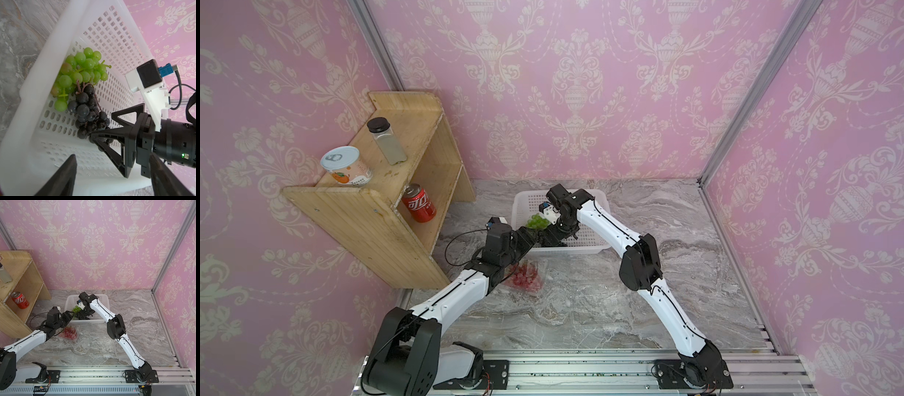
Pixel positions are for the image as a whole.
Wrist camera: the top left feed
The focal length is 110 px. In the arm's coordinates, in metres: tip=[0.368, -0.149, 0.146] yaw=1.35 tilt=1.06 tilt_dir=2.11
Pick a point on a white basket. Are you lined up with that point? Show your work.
White basket: pixel (14, 144)
Spot straight below the gripper: (47, 139)
Gap right in the picture ≈ -0.062 m
Gap up in the picture ≈ 0.018 m (as if seen from straight overhead; perspective puts the point's pixel below the landing spot)
Picture right, in the arm's axes = (cos(yaw), sin(yaw)) = (cos(1.35), sin(1.35)) = (0.219, 0.976)
Picture up, in the arm's axes = (-sin(yaw), cos(yaw)) = (-0.976, 0.219)
Move = gap right × picture right + gap up × picture up = -0.062 × (0.219, 0.976) + 0.018 × (-0.976, 0.219) = (-0.031, -0.057) m
New position = tip + move = (0.368, -0.149) + (-0.031, -0.057) = (0.337, -0.206) m
Length of the move = √((-0.031)² + (-0.057)²) = 0.065 m
Lined up (within 0.02 m)? 0.065 ≥ 0.02, so no
